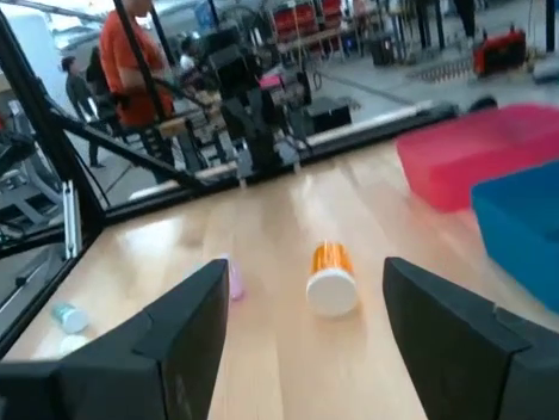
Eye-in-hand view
What's the depth of the spot at pixel (45, 122) in this frame, in centimetres?
67.6
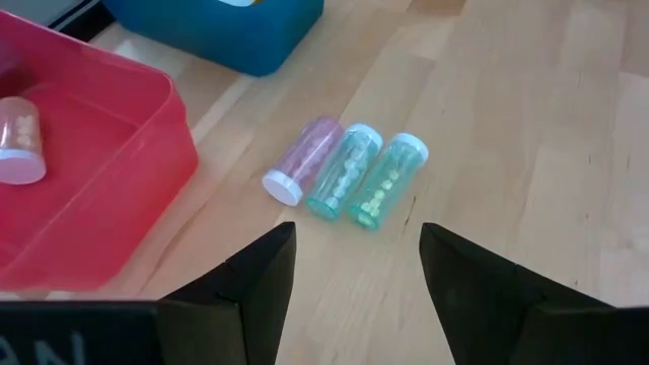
What's the depth of the spot at pixel (494, 83) in this frame, in centimetres?
27.3
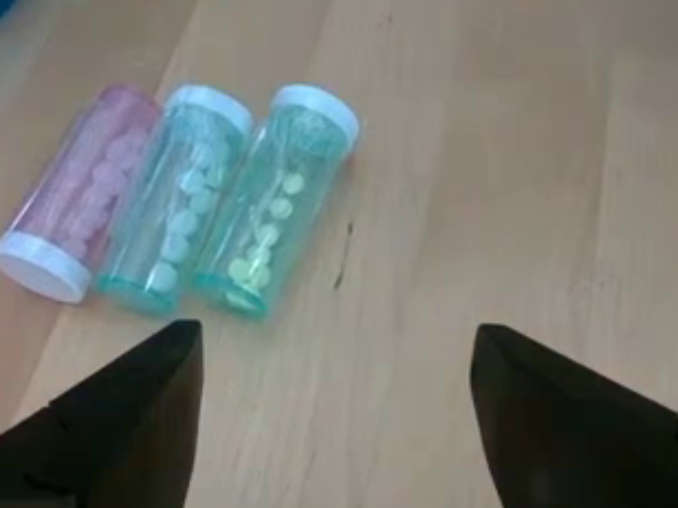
What's the depth of the spot at pixel (285, 254) in this frame, in centimetres?
19.4
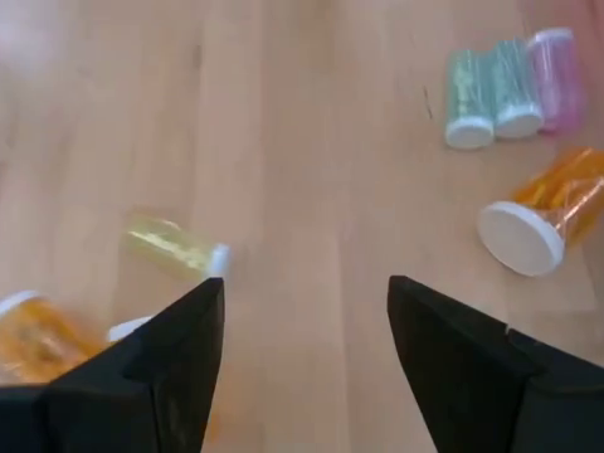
What's the depth of the spot at pixel (351, 89) in this frame, in centimetres?
29.1
